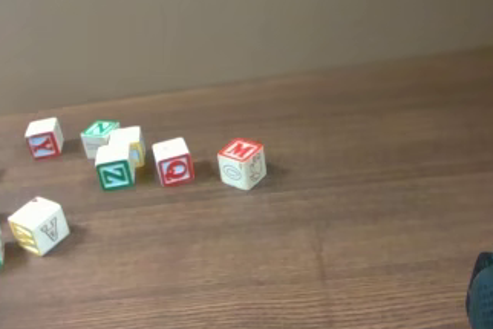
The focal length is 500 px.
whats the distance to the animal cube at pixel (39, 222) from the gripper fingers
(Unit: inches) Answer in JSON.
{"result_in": 12.9}

